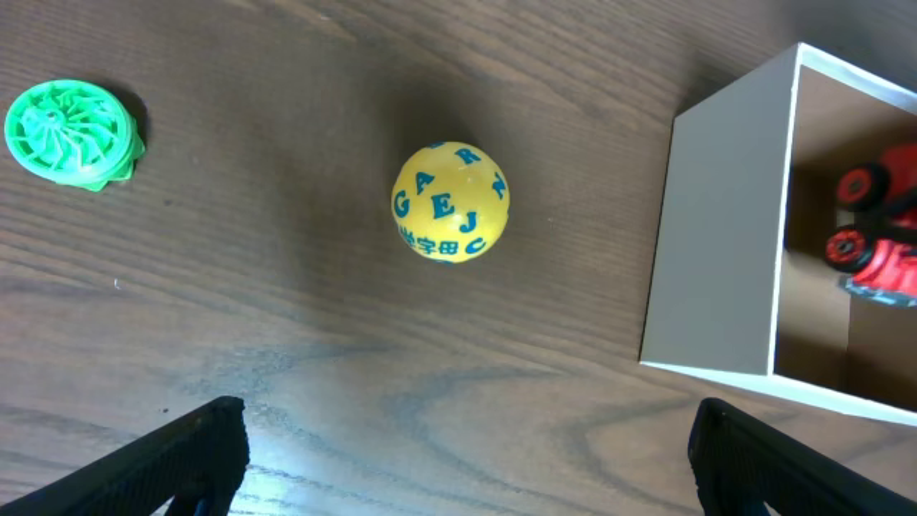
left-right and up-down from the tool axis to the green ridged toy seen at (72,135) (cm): 18.9 left; 2.7 up
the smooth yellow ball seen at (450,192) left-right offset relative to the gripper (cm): 0.5 left
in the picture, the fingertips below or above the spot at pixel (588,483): above
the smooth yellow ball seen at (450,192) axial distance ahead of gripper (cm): 15.1
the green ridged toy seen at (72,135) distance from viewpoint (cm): 22.4
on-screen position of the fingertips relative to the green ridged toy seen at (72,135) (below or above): below
